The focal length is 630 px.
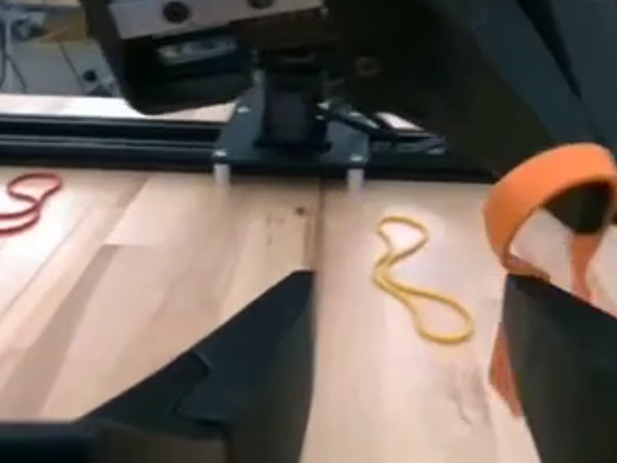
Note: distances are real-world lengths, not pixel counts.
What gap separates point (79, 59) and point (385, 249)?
10.245 feet

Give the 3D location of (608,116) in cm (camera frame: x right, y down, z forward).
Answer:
(4.8, -1.8, 9.6)

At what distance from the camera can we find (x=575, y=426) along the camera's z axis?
7.8 cm

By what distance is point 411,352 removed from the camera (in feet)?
1.097

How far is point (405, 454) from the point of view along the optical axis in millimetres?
277

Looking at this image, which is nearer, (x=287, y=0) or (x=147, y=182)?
(x=287, y=0)

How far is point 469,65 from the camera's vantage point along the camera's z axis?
0.371 ft

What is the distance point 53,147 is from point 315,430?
1.196 feet

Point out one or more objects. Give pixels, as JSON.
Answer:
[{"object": "orange-red rubber band", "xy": [514, 204]}]

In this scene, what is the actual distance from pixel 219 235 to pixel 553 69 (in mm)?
356

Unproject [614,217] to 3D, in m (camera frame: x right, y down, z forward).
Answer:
(0.048, -0.002, 0.095)

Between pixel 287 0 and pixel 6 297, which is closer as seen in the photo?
pixel 287 0

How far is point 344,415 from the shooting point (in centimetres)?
29.7

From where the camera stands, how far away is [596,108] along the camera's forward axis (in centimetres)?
9.7

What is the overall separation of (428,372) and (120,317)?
0.563 feet

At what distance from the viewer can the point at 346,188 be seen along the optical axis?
0.504 metres

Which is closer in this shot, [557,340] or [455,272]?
[557,340]

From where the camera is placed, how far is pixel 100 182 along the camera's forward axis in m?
0.514
